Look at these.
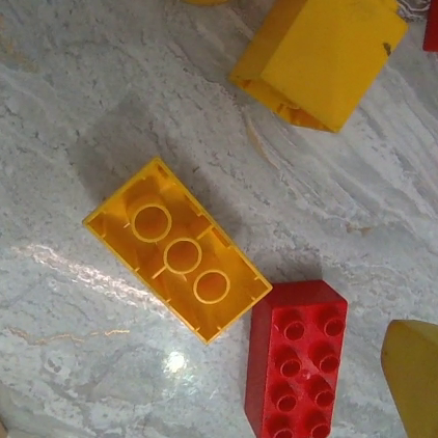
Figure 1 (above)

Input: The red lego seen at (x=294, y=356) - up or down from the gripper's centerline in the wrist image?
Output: Down, toward the red lego seen at (x=294, y=356).
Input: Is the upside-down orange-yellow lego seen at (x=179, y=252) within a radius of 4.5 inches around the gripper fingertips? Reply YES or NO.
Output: YES
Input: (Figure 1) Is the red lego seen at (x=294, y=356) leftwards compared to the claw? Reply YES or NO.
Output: NO
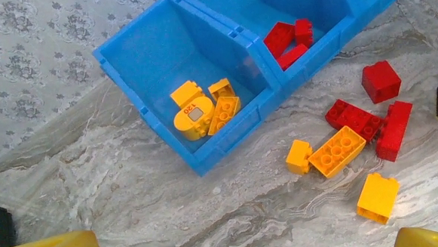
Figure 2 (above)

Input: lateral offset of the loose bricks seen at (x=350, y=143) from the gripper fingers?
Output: Maybe 5.0 inches to the right.
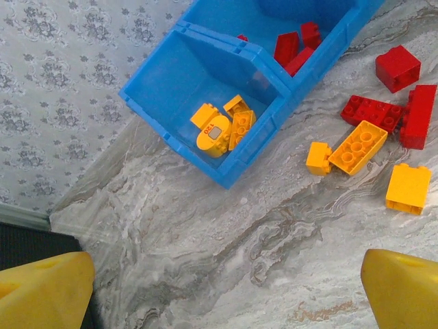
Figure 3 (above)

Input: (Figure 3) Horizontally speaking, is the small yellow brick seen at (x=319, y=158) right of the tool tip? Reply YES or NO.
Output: YES
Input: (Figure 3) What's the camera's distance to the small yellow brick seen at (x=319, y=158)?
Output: About 12.6 inches from the camera.
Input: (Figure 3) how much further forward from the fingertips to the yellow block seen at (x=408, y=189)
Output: Roughly 6.2 inches.
